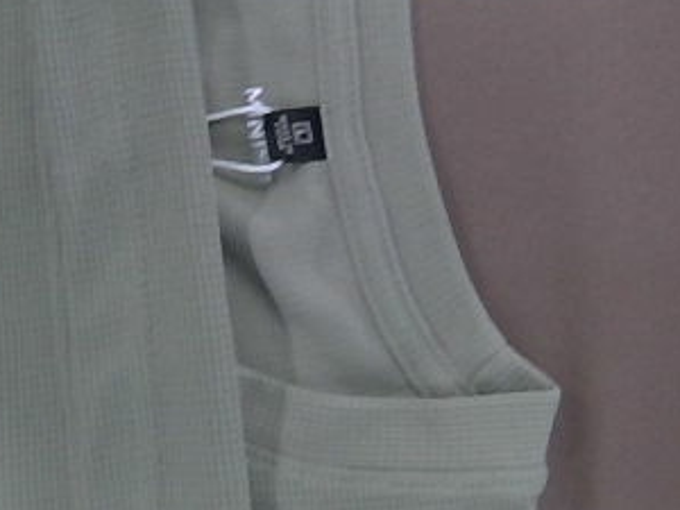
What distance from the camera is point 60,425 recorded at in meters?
0.271

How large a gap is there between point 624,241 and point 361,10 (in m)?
0.091

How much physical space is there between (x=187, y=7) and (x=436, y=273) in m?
0.094

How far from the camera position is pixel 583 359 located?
27.0 centimetres

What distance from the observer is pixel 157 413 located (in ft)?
0.879

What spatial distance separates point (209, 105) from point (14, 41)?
0.183 ft

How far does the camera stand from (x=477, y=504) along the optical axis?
0.263 meters

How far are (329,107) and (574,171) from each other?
0.066 metres

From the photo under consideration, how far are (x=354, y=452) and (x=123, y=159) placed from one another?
96mm

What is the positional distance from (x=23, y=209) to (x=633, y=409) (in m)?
0.167

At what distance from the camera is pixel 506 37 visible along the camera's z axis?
277 millimetres

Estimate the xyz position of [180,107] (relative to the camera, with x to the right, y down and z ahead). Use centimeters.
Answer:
(-4.1, -3.8, 27.0)

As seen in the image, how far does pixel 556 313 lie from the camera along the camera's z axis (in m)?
0.271

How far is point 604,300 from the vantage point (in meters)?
0.271

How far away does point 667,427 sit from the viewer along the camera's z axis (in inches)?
10.55

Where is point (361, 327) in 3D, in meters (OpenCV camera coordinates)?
(0.006, 0.019, 0.270)

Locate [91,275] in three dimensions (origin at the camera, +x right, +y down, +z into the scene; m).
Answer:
(-0.065, 0.005, 0.273)

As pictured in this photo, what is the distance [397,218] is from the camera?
272 millimetres
